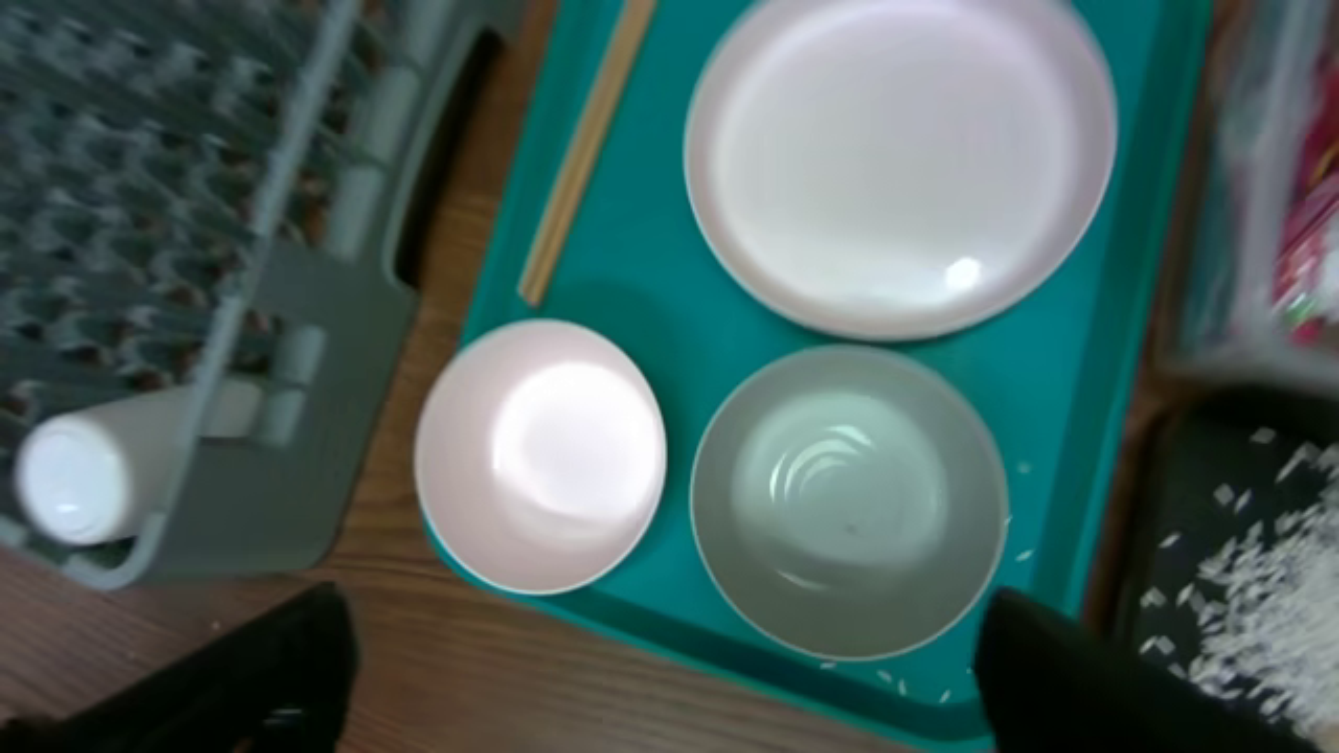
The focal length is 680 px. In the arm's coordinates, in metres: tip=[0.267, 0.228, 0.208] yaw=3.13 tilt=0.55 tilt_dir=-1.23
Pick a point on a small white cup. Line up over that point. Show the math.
Small white cup: pixel (99, 457)
Where the gripper would land: (766, 490)
Error right in the picture: about -0.273 m
Error up in the picture: about 0.013 m
Picture right, in the arm's axes = (cos(yaw), sin(yaw)) = (cos(3.13), sin(3.13)) = (-1.000, 0.012)
Picture up, in the arm's axes = (-sin(yaw), cos(yaw)) = (-0.012, -1.000)
Move = error right * picture right + error up * picture up = -0.273 * (-1.000, 0.012) + 0.013 * (-0.012, -1.000) = (0.273, -0.016) m
Goal = tip + move = (0.267, 0.228) + (0.273, -0.016) = (0.540, 0.212) m
Length of the move = sqrt(0.273^2 + (-0.016)^2) = 0.273 m
Already lined up (within 0.02 m)? 0.273 >= 0.02, so no
